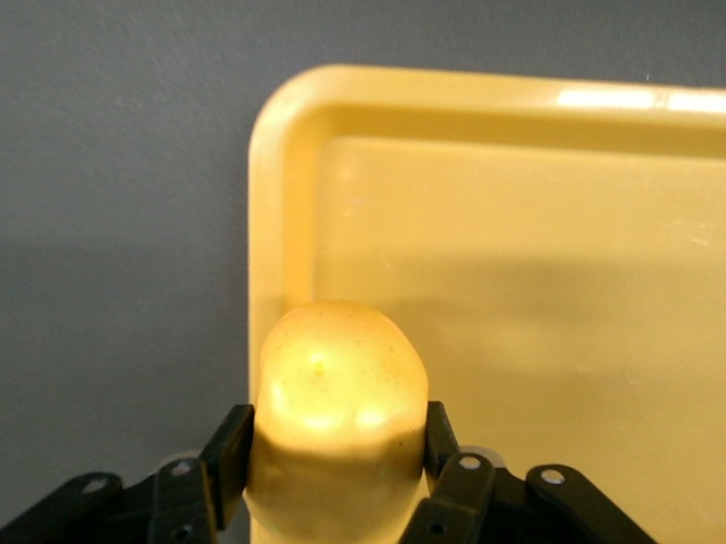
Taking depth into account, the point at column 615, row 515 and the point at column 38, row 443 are 276 mm apart.
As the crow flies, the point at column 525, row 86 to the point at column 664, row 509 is 245 mm.
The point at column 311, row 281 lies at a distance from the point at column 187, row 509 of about 131 mm.
